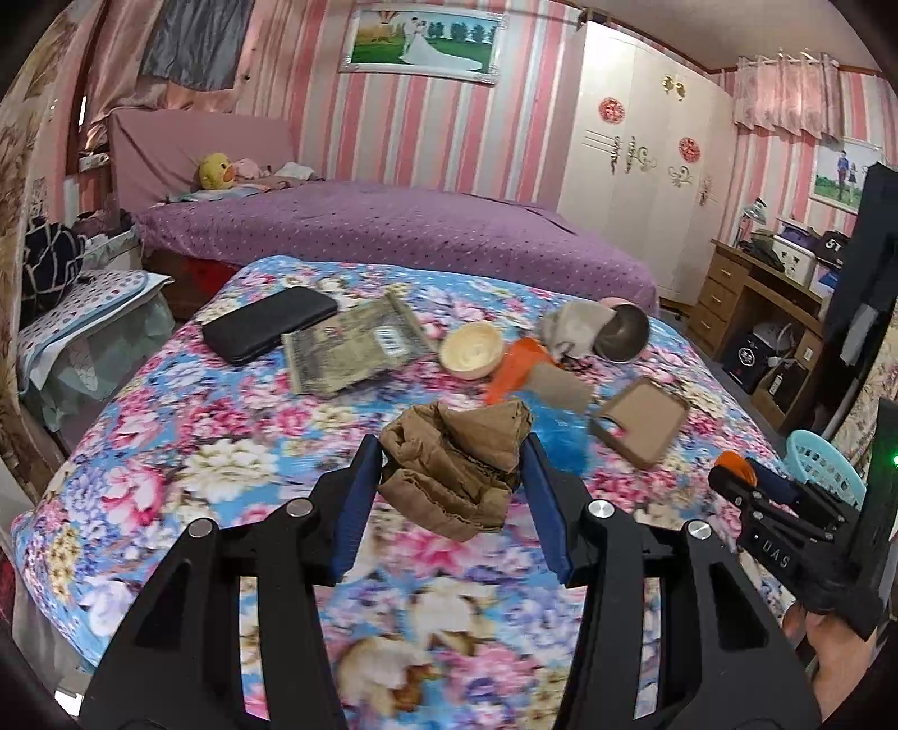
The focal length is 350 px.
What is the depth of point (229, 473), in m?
0.18
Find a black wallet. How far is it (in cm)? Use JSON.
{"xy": [269, 332], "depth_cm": 31.1}
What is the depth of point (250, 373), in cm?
26.8
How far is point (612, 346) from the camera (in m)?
0.42
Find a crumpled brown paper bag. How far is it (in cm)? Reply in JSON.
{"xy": [458, 469], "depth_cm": 10.8}
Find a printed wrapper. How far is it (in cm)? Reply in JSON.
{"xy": [351, 348], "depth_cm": 29.1}
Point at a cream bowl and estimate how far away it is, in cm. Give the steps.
Pixel: (470, 350)
Endpoints: (452, 375), (494, 325)
Size in pixels = sqrt((494 - 452)^2 + (375 - 325)^2) = 65 px
Real size: about 6.4 cm
Distance from the camera = focal length * real size / size in pixels = 350 * 6.4 / 65 = 34.5 cm
